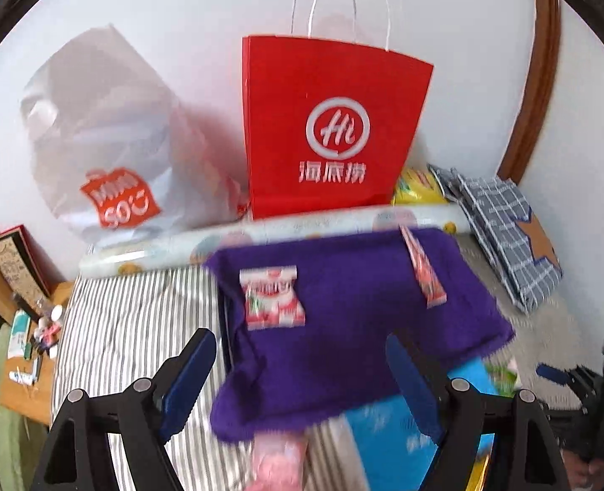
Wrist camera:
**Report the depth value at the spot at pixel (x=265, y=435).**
16.5 centimetres

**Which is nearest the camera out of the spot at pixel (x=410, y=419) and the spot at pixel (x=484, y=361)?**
the spot at pixel (x=410, y=419)

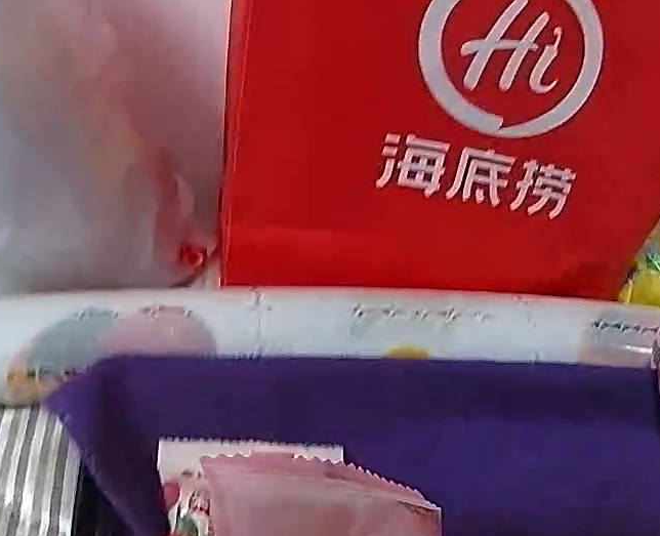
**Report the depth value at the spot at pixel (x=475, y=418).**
25.4 centimetres

